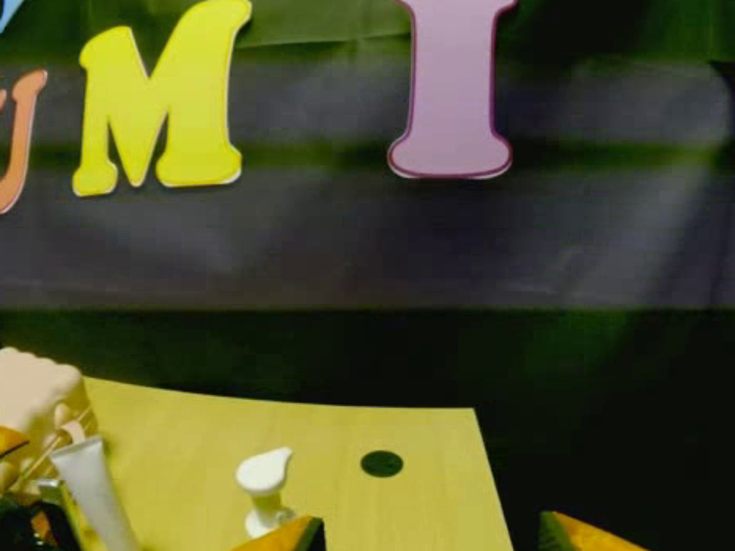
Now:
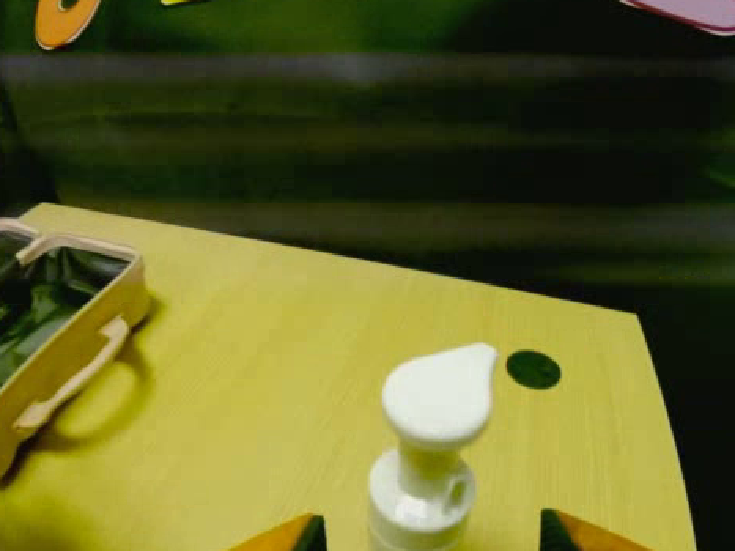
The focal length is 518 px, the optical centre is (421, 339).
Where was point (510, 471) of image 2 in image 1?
[367, 542]
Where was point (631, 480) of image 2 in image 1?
[460, 547]
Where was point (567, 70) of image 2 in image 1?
[377, 229]
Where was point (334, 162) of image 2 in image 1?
[214, 323]
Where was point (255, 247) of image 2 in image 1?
[164, 396]
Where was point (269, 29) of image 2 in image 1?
[157, 223]
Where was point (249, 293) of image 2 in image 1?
[164, 434]
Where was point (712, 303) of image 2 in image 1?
[540, 390]
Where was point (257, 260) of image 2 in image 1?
[166, 406]
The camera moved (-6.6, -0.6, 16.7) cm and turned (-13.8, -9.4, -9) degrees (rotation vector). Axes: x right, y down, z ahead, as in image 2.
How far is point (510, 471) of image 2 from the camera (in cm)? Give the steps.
Match in image 1: (367, 542)
Lens distortion: too large to triangulate
Depth ≈ 38.0 cm
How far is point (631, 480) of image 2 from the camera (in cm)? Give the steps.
Match in image 1: (460, 547)
Lens distortion: too large to triangulate
Depth ≈ 38.0 cm
